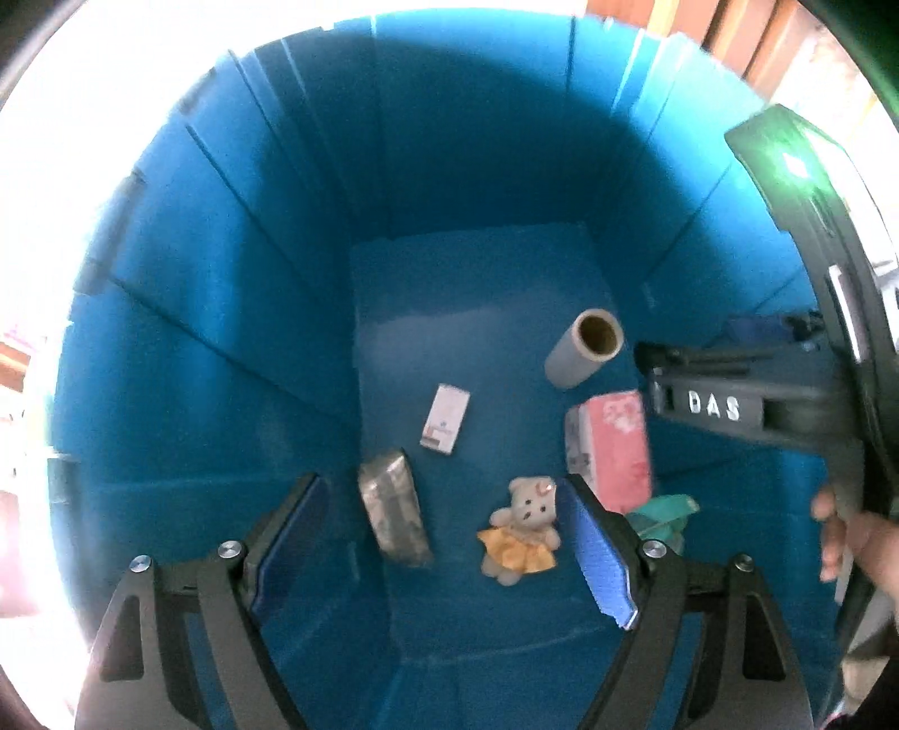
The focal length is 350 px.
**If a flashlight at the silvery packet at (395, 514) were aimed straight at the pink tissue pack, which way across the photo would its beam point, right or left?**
right

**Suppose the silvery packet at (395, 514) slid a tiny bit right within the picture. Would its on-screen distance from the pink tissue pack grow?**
no

